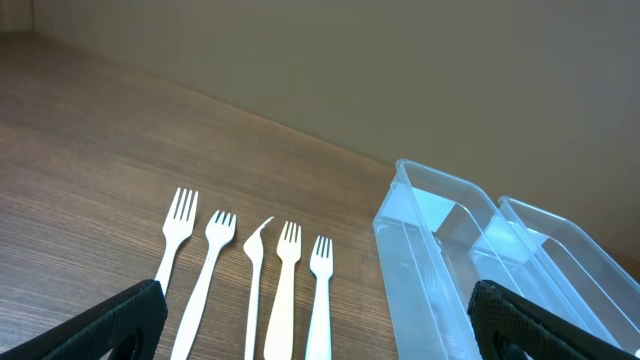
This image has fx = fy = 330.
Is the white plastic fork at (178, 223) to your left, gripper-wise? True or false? true
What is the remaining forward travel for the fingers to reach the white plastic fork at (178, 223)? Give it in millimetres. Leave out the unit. 200
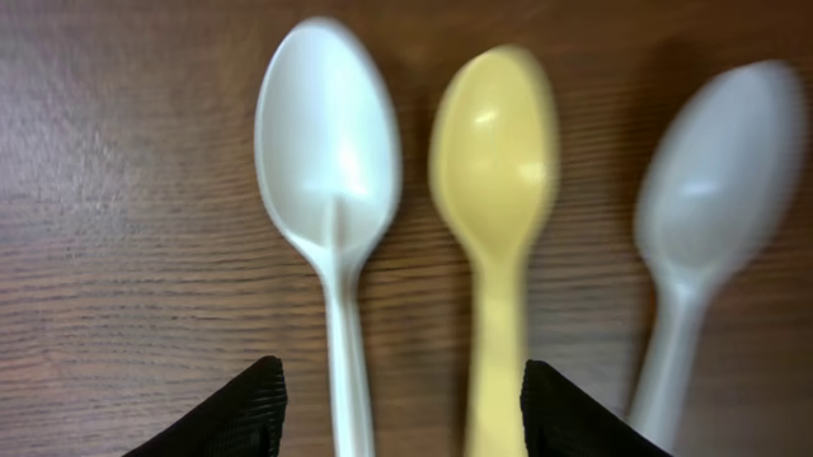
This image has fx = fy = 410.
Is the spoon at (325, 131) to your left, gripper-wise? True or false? true
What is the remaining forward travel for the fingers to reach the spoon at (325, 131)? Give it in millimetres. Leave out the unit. 38
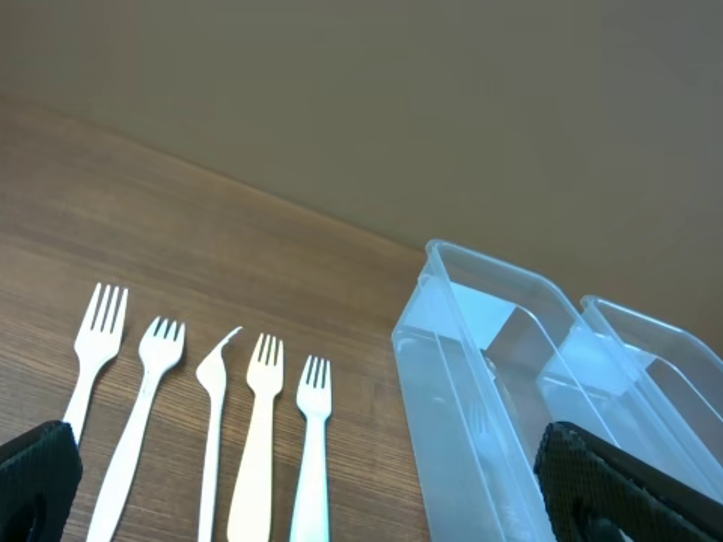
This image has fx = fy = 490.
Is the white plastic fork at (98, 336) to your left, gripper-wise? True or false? true
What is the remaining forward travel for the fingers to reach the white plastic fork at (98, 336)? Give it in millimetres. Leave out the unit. 200
